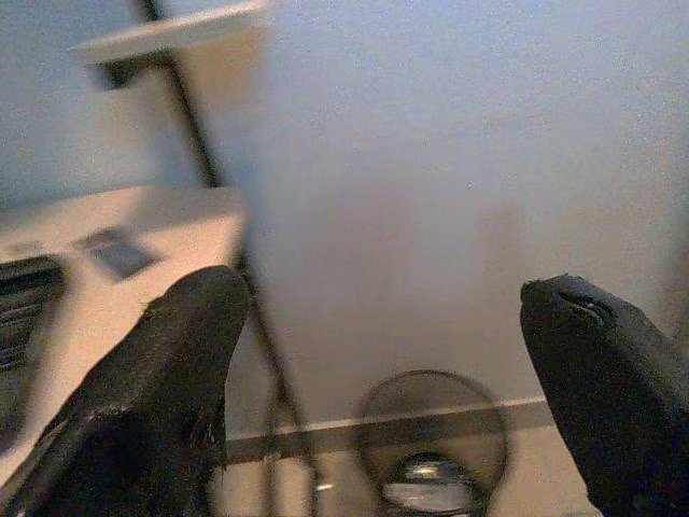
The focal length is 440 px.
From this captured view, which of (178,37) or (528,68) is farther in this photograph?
(528,68)

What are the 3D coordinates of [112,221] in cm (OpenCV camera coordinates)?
(-26.5, -4.4, 48.6)

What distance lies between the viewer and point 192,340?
0.231 feet

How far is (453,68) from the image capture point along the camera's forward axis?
0.54 m

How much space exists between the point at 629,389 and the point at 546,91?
1.918ft

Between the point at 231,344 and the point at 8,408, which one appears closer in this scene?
the point at 231,344

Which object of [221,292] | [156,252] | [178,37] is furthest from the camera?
[156,252]

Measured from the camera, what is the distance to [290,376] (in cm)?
84.6

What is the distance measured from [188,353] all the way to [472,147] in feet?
1.94

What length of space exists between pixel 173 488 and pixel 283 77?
1.763ft

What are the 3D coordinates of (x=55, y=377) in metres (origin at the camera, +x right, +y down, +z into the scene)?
(-0.210, 0.082, 0.310)

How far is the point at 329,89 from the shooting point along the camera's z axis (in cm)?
55.0

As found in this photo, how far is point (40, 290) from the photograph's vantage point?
15.18 inches

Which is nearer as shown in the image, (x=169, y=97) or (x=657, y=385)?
(x=657, y=385)

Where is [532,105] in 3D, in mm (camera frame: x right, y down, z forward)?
(234, -202, 569)

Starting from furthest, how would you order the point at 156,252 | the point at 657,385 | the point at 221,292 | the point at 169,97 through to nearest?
the point at 169,97 > the point at 156,252 > the point at 221,292 > the point at 657,385

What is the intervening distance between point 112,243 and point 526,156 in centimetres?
52.8

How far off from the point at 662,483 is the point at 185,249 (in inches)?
16.65

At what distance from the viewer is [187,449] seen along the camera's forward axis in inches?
2.69

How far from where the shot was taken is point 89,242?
0.46 m

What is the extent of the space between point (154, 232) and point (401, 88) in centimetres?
34.1

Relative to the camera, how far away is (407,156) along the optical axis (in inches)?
23.97

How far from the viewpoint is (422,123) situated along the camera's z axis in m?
0.58
